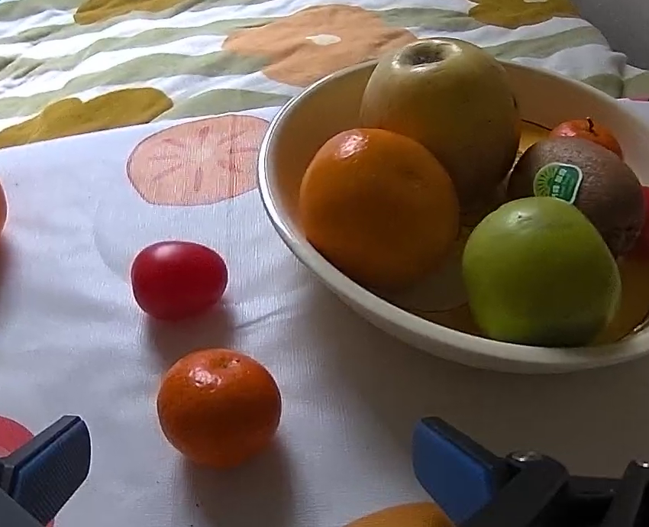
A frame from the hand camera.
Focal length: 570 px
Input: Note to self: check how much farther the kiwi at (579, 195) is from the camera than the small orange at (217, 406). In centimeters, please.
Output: The kiwi at (579, 195) is farther by 3.8 cm.
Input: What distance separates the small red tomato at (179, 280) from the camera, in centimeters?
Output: The depth is 20.0 cm.
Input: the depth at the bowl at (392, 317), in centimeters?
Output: I'd say 16.6 cm.
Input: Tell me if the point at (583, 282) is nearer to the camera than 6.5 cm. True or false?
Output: false
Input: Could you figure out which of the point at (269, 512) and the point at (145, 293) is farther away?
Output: Farther: the point at (145, 293)
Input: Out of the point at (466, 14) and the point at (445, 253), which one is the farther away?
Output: I think the point at (466, 14).
